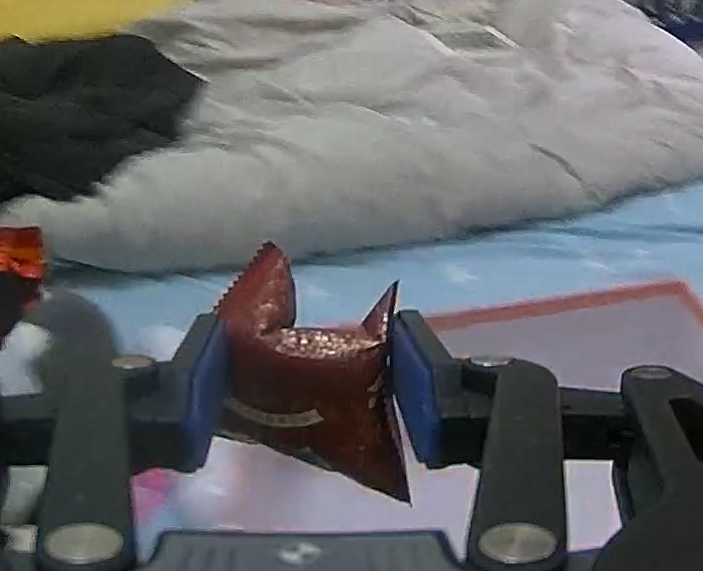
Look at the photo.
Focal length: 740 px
Is there a dark red crumpled foil packet in view?
=> yes
Can you tell how far the point at 516,43 is from the camera?
=> ~1184 millimeters
The point at 132,1 or the point at 600,426: which one is nearer the camera?
=> the point at 600,426
